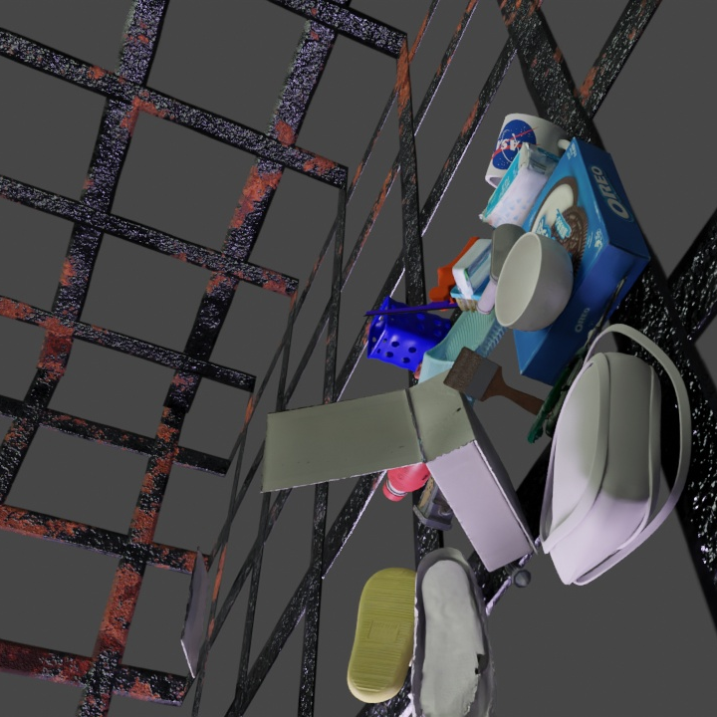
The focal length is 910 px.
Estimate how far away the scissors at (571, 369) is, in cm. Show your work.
Opposite edges: (618, 280), (536, 441)
Actual size parallel to the image plane: about 18.7 cm
Size in pixels = sqrt((618 - 536)^2 + (441 - 280)^2) = 181 px
Depth = focal length * actual size / size in pixels = 910 * 18.7 / 181 = 94.0 cm
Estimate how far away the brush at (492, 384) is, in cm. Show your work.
Opposite edges: (453, 364), (540, 409)
Actual size parallel to the image plane: about 10.6 cm
Size in pixels = sqrt((540 - 453)^2 + (409 - 364)^2) = 98 px
Depth = focal length * actual size / size in pixels = 910 * 10.6 / 98 = 98.4 cm
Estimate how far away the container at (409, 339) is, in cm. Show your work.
Opposite edges: (367, 312), (446, 336)
Actual size parallel to the image plane: about 13.3 cm
Size in pixels = sqrt((446 - 367)^2 + (336 - 312)^2) = 83 px
Depth = focal length * actual size / size in pixels = 910 * 13.3 / 83 = 145.8 cm
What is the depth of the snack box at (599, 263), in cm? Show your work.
Opposite edges: (621, 181), (517, 362)
Actual size parallel to the image plane: about 24.2 cm
Size in pixels = sqrt((621 - 517)^2 + (362 - 181)^2) = 209 px
Depth = focal length * actual size / size in pixels = 910 * 24.2 / 209 = 105.4 cm
